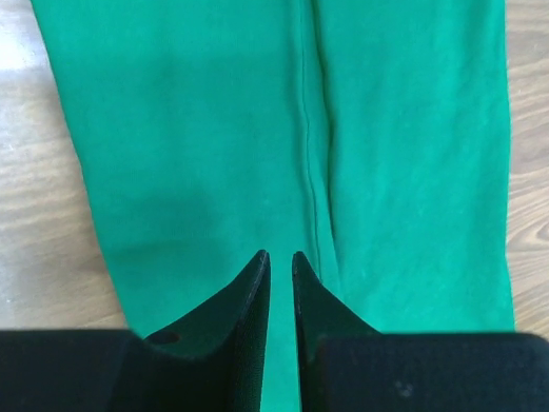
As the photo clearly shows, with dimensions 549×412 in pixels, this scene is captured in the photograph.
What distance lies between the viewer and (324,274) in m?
0.218

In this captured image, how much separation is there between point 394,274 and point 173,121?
0.490ft

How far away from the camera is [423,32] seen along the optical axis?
0.210 m

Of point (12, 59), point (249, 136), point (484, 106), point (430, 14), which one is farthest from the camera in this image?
point (484, 106)

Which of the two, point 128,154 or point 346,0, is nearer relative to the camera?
point 128,154

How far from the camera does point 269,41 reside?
179mm

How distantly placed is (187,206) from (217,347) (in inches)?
4.69

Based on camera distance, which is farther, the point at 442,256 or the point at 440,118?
the point at 442,256

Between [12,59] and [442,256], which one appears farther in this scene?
[442,256]

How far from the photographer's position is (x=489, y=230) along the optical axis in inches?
10.45

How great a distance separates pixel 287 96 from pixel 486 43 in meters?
0.128

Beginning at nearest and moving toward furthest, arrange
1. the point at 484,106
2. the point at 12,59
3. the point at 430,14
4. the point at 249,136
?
the point at 12,59, the point at 249,136, the point at 430,14, the point at 484,106

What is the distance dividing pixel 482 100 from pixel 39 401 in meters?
0.261

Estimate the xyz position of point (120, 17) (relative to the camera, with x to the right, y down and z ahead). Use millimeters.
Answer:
(-57, -70, 156)

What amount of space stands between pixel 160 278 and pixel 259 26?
117 mm

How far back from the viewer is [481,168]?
24.9 cm

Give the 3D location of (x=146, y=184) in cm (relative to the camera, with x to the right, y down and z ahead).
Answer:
(-5.2, -0.9, 17.2)

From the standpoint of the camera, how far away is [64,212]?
6.58 inches

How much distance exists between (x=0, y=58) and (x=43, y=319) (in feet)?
0.332

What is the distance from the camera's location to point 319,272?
217mm

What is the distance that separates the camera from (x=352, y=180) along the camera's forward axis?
0.693ft

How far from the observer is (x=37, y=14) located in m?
0.146

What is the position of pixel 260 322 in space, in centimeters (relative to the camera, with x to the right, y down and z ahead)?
(-0.4, 3.4, 11.9)
